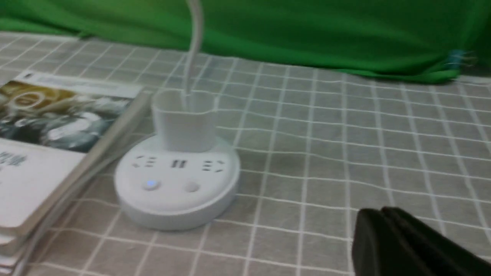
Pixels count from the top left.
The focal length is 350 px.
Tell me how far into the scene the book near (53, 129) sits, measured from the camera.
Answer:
40.9 cm
